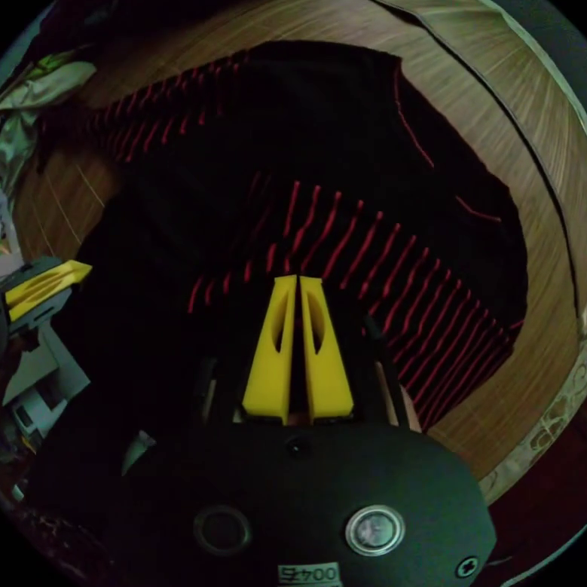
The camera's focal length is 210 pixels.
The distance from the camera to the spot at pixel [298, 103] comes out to 6.9 inches.
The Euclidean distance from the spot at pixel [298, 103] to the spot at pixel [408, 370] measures 14.1 inches.
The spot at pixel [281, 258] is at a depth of 8.6 inches.
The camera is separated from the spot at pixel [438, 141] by 7.2 inches.
